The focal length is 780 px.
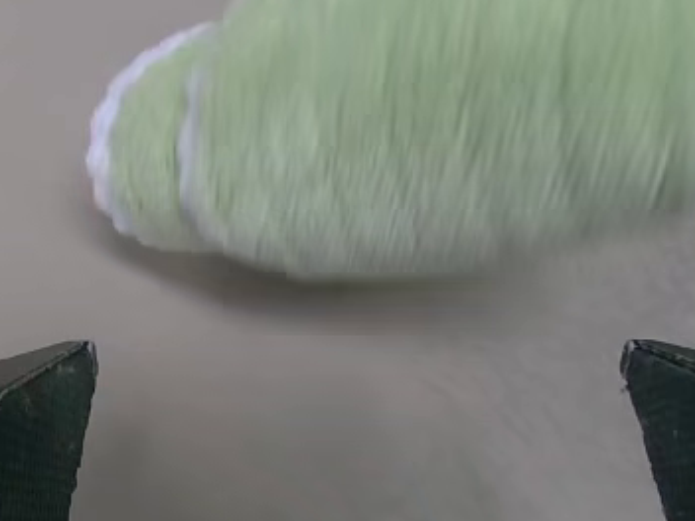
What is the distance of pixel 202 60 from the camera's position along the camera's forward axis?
15.3 cm

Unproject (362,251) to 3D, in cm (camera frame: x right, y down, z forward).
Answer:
(0.2, -0.1, 14.0)

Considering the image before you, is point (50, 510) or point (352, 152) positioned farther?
point (352, 152)

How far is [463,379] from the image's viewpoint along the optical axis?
17.1 centimetres

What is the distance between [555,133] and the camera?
11.9cm

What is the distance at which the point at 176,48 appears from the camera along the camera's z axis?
0.551 ft

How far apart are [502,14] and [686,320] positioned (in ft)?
0.358

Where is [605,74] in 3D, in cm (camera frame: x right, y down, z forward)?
(3.6, -2.6, 11.4)

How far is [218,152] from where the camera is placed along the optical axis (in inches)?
5.65

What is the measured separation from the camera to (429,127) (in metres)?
0.126

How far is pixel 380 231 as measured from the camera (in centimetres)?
13.7

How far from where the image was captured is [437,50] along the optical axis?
123 millimetres

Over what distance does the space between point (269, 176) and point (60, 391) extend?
2.43 inches

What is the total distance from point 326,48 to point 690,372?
0.078 meters

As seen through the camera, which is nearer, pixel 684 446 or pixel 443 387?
pixel 684 446

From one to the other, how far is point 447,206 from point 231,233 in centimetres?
4.1

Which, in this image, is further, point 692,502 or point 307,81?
point 307,81

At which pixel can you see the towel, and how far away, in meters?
(484, 68), 0.120 meters
